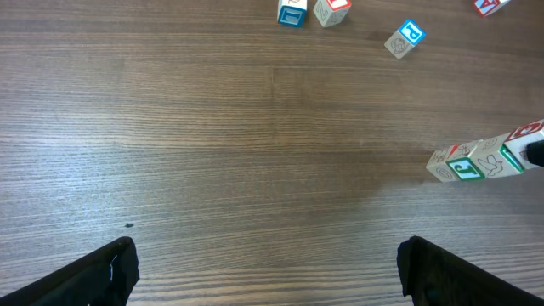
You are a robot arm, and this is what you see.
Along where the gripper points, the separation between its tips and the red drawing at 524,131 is 15.7 centimeters.
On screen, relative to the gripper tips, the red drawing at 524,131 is higher.
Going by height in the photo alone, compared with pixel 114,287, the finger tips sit higher.
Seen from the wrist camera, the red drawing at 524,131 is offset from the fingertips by 22.5 centimeters to the right.
